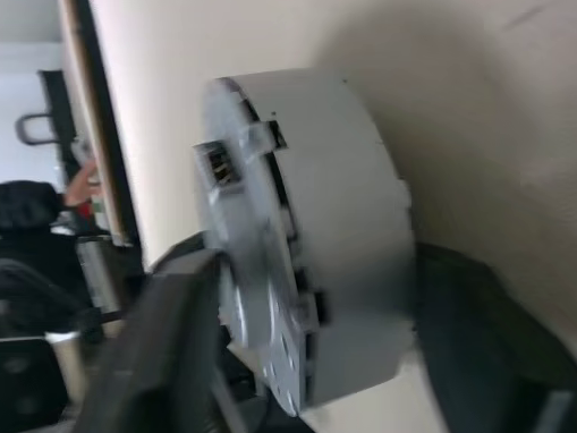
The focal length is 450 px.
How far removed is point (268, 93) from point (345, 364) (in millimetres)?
61

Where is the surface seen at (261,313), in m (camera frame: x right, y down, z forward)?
(-0.006, 0.022, 0.101)

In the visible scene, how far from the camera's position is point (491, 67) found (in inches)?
3.87

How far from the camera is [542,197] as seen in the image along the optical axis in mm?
96

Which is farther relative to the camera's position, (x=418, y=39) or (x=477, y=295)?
(x=418, y=39)

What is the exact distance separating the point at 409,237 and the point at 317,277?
0.021m

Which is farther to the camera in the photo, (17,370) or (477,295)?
(17,370)

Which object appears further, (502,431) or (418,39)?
(418,39)

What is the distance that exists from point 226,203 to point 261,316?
27 millimetres

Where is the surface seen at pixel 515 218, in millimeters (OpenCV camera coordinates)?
(49, 0, 100)

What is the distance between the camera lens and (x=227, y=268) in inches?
3.98

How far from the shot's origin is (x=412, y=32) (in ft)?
0.370

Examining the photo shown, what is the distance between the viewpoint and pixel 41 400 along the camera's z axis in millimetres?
169

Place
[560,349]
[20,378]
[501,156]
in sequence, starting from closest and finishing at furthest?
[560,349] → [501,156] → [20,378]

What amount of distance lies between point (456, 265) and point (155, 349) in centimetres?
5.5

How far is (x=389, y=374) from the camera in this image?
105 millimetres

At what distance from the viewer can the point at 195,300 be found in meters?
0.078

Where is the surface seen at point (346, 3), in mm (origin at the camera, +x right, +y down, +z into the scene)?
(17, -63, 131)

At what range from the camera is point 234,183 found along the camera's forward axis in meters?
0.098

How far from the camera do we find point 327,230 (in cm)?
8.4

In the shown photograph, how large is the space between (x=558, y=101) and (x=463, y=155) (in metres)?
0.022

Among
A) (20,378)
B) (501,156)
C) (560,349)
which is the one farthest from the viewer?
(20,378)

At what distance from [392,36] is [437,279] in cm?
6.8
